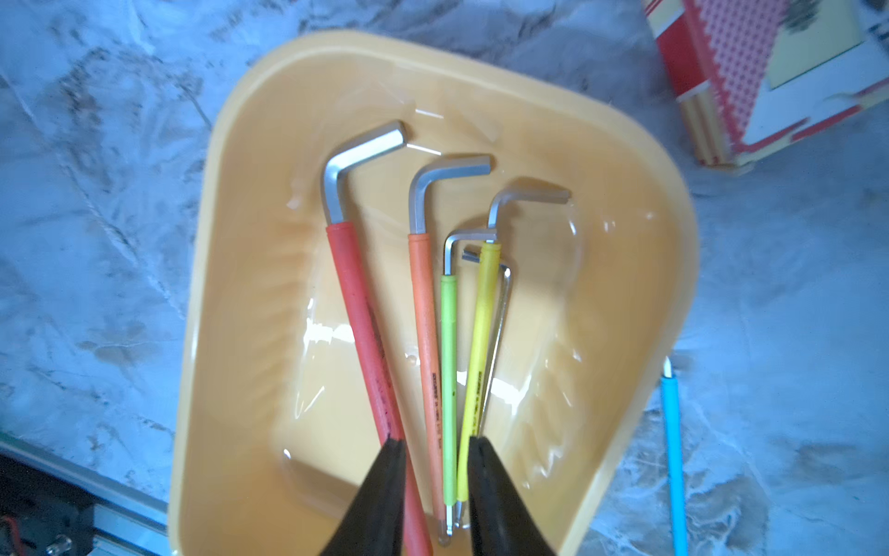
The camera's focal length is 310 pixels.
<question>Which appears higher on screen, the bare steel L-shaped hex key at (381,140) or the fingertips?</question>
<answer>The bare steel L-shaped hex key at (381,140)</answer>
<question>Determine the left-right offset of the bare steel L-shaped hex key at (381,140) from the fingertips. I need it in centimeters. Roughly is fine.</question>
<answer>3 cm left</answer>
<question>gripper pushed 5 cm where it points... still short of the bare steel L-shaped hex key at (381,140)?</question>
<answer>Yes</answer>
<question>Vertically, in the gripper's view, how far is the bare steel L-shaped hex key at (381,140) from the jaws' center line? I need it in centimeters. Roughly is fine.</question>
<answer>8 cm up</answer>
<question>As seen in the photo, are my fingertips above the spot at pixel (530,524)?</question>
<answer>Yes</answer>
